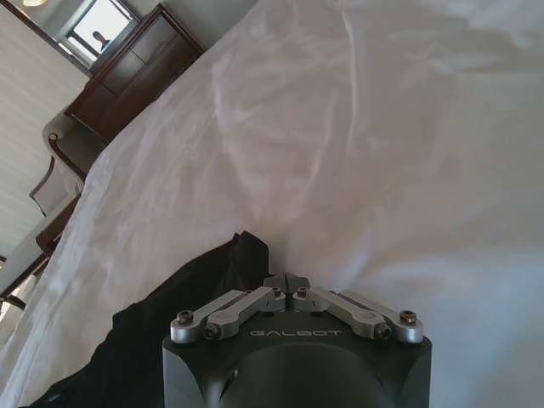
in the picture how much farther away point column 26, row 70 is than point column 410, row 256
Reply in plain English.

Something like 261.2 centimeters.

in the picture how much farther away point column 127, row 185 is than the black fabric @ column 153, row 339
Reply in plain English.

Something like 44.2 centimeters.

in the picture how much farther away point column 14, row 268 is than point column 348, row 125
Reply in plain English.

Something like 270.3 centimeters.

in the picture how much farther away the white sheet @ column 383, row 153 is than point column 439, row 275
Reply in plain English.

Something like 9.0 centimeters.

